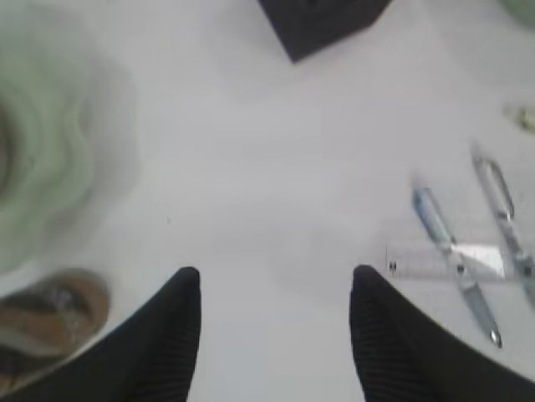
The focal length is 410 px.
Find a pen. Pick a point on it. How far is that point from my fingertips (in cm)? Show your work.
Where the fingertips would meet: at (275, 295), depth ≈ 12.0 cm
Pen: at (424, 203), depth ≈ 30.6 cm
Ahead = object depth − fingertip depth = 30.6 − 12.0 = 18.6 cm
Right of the fingertips ≈ 11.4 cm
Down from the fingertips ≈ -2.0 cm
Straight-line distance = √(ahead² + right² + down²) = √(18.6² + 11.4² + (-2.0)²) = 21.9 cm
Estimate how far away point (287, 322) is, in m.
0.31
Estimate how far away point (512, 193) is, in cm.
31.4
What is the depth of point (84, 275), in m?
0.31
